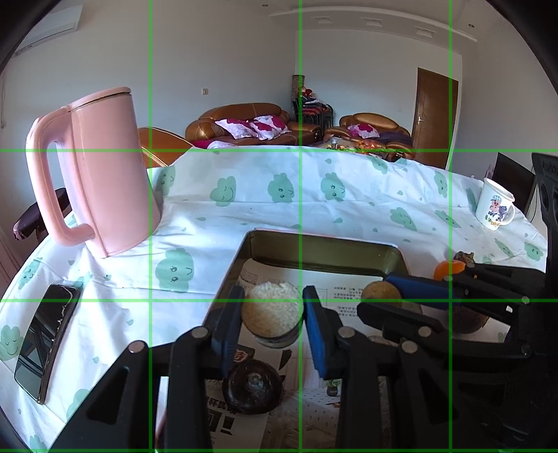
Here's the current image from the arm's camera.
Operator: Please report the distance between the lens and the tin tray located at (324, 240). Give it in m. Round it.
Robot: 0.19 m
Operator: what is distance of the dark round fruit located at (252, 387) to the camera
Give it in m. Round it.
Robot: 0.11 m
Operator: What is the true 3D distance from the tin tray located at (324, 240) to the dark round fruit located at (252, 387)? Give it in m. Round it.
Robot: 0.14 m
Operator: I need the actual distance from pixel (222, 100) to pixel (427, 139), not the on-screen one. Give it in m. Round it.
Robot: 3.82 m
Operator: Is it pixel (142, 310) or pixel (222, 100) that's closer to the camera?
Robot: Pixel (142, 310)
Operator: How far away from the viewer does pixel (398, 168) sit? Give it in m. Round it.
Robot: 0.37 m
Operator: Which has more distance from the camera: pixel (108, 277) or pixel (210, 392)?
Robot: Pixel (108, 277)
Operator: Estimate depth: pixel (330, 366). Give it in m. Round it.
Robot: 0.06 m
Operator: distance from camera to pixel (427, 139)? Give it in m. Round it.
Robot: 3.06 m
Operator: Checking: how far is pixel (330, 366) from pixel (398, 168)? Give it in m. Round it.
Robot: 0.43 m
